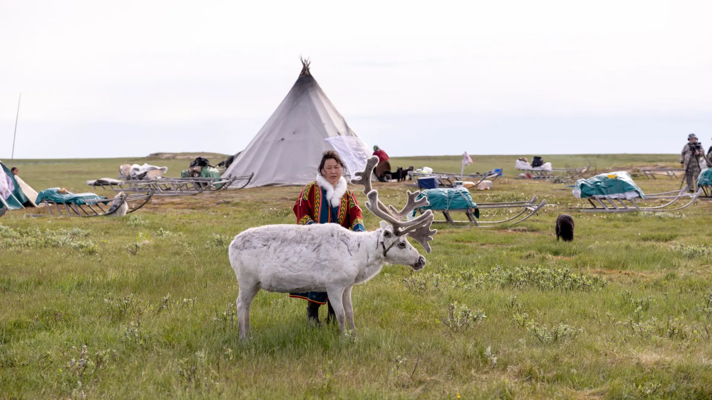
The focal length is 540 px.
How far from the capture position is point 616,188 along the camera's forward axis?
18.4 metres

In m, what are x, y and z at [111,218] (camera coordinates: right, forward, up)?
(-7.55, 16.81, -0.58)

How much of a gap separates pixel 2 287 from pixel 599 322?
315 inches

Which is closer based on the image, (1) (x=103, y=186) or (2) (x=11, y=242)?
(2) (x=11, y=242)

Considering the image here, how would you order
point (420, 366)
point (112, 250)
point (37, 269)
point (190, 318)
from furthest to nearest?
1. point (112, 250)
2. point (37, 269)
3. point (190, 318)
4. point (420, 366)

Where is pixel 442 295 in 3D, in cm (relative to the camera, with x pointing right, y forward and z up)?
(119, 754, -133)

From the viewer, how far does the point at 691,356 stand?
500 centimetres

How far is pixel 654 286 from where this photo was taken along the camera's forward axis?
27.5 ft

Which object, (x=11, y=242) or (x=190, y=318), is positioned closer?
(x=190, y=318)

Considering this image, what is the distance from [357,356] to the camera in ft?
16.3

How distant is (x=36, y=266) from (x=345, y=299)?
20.3 ft

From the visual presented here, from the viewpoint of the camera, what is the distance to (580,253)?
11227 mm

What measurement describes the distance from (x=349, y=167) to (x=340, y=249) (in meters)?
24.6

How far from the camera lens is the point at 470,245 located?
1267cm

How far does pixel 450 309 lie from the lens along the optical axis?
6.46 m

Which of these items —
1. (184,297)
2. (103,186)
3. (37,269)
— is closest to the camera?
(184,297)

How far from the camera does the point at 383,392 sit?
4.23 metres

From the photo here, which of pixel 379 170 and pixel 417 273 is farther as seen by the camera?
pixel 379 170

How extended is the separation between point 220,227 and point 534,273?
8.80 meters

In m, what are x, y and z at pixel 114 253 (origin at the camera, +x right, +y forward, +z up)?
(-4.71, 10.60, -1.04)

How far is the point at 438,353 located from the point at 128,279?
5204 mm

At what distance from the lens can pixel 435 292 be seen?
773 cm

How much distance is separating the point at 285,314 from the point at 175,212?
583 inches
